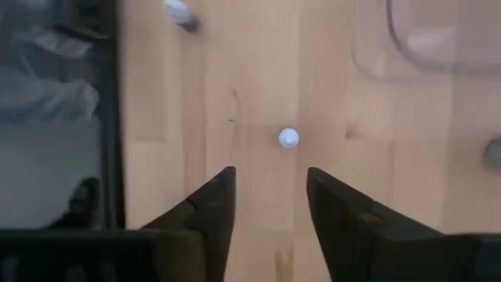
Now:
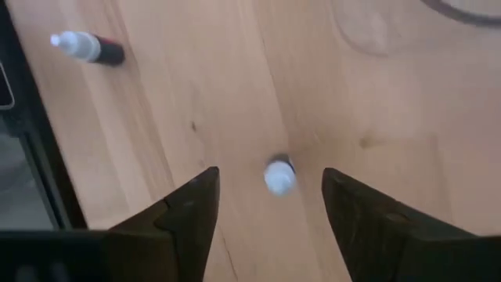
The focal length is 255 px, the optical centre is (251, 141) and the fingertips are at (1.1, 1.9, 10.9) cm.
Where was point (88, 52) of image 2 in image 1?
[180, 17]
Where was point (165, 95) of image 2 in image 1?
[220, 66]
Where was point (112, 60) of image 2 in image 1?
[190, 28]
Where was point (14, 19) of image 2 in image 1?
out of view
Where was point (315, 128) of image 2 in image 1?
[318, 114]
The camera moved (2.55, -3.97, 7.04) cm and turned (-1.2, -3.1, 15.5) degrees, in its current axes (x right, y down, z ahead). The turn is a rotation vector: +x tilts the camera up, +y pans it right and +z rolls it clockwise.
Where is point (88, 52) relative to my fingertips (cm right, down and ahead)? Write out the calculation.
In image 1: (180, 17)
Lens distortion: small
Corrected for the turn = (180, 17) rotated by (1.2, 3.1, -15.5) degrees = (163, 34)
Disparity in x = 163 - 88 = 75 px
Pixels from centre = 163 - 251 = -88 px
Depth = (focal length * move right - pixels from centre * move ahead) / disparity = (255 * 2.55 - (-88) * 7.04) / 75 = (650.25 - (-619.52)) / 75 = 1269.77 / 75 = 16.9 cm
Right of the camera ~ -11.0 cm
Down from the camera ~ -5.9 cm
Offset = (right, down, depth) - fingertips = (-11.0, -5.9, 16.9) - (1.1, 1.9, 10.9) = (-12.1, -7.8, 6.0) cm
Between the fingers? no
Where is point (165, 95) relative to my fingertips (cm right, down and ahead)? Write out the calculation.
In image 1: (220, 66)
Lens distortion: small
Corrected for the turn = (220, 66) rotated by (1.2, 3.1, -15.5) degrees = (214, 70)
Disparity in x = 214 - 165 = 49 px
Pixels from centre = 214 - 251 = -37 px
Depth = (focal length * move right - pixels from centre * move ahead) / disparity = (255 * 2.55 - (-37) * 7.04) / 49 = (650.25 - (-260.48)) / 49 = 910.73 / 49 = 18.6 cm
Right of the camera = (x - centre x) * depth / focal length = (165 - 251) * 18.6 / 255 = -6.3 cm
Down from the camera = (y - centre y) * depth / focal length = (95 - 141) * 18.6 / 255 = -3.4 cm
Offset = (right, down, depth) - fingertips = (-6.3, -3.4, 18.6) - (1.1, 1.9, 10.9) = (-7.4, -5.3, 7.7) cm
Between the fingers? no
